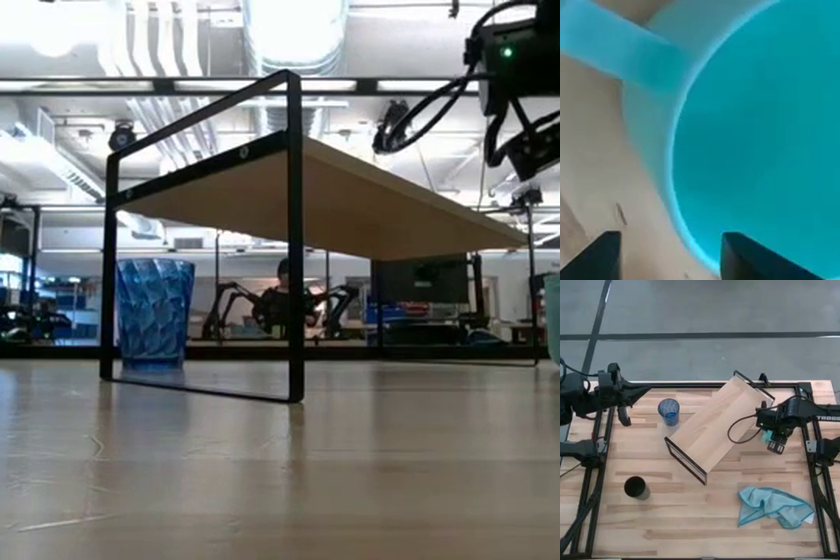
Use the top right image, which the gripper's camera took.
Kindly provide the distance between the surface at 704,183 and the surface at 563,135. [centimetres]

Roughly 6.5 cm.

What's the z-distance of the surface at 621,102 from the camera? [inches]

Looks like 7.6 in.

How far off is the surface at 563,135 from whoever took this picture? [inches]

Maybe 7.4 in.

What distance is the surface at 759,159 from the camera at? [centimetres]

Approximately 20.5 cm.

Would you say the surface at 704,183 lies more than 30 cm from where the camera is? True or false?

false

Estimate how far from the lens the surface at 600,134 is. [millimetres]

Maybe 193 mm.

